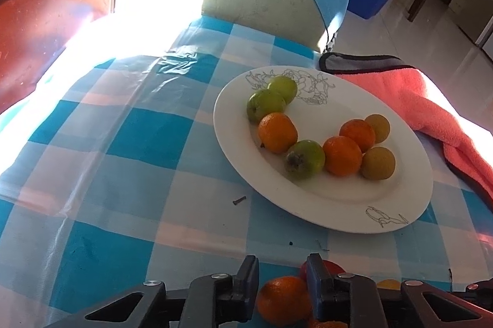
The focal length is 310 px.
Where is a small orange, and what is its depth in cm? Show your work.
Pixel: (277, 132)
Endpoints: (262, 142), (292, 122)
Apparent span = sqrt((292 - 262)^2 + (142 - 122)^2) = 36 px
Actual span ≈ 2.8 cm
Distance from the camera = focal length * actual span / apparent span = 310 * 2.8 / 36 = 24.1 cm
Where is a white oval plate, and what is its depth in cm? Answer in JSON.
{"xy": [356, 203], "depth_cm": 22.9}
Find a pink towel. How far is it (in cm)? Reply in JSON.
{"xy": [471, 150], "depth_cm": 29.9}
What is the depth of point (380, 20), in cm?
167.7
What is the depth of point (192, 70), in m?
0.29
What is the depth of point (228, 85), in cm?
26.7
